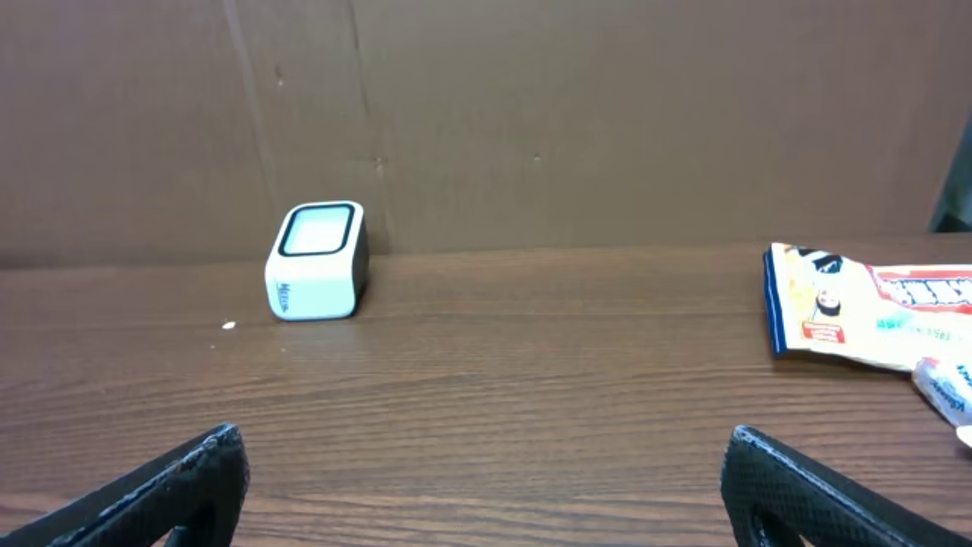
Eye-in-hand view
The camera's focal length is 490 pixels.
(1) How far away is the packet at (x=883, y=316) from the hand's fingertips? Round it.
Solution: around 42 centimeters
